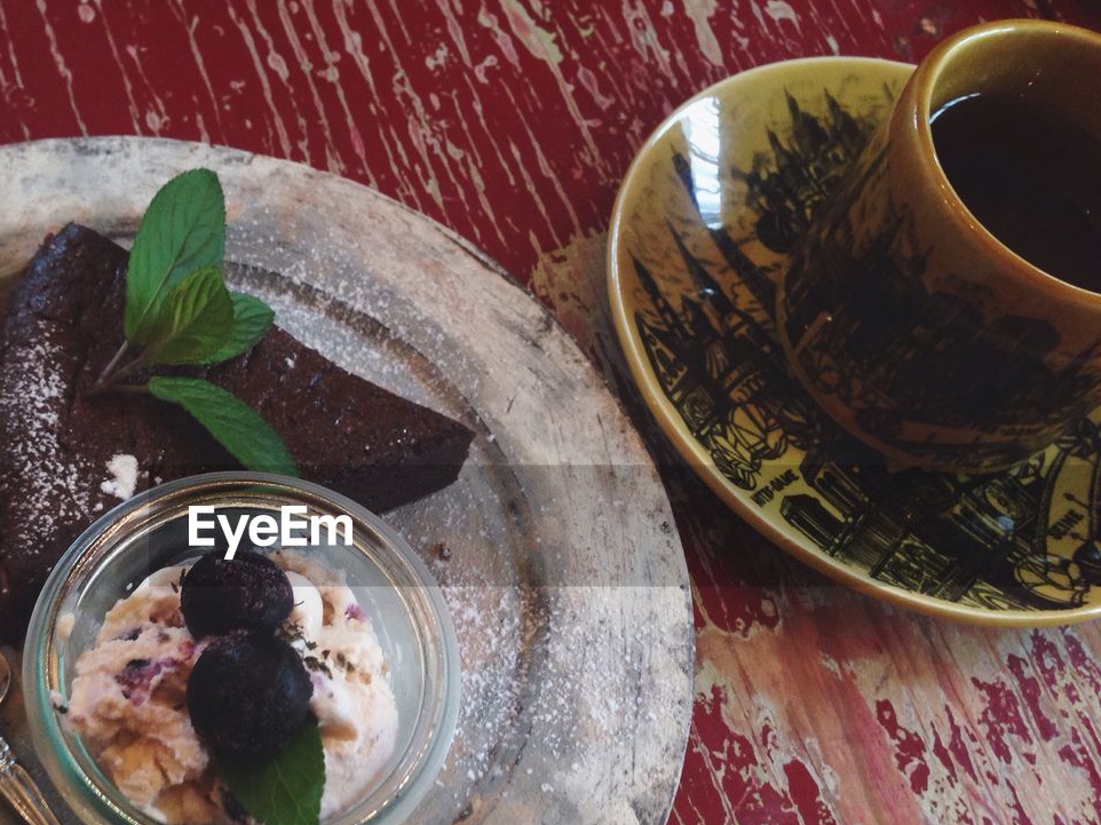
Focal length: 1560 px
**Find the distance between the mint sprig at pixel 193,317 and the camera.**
309 millimeters, roughly.

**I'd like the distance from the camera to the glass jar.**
That's 308 millimeters.

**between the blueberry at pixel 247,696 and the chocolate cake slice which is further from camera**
That's the chocolate cake slice.

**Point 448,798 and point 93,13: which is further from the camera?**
Point 93,13 is further away.

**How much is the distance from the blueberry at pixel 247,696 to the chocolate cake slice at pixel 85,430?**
The distance is about 79 millimeters.

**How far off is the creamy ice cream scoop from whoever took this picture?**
Its depth is about 275 millimeters.

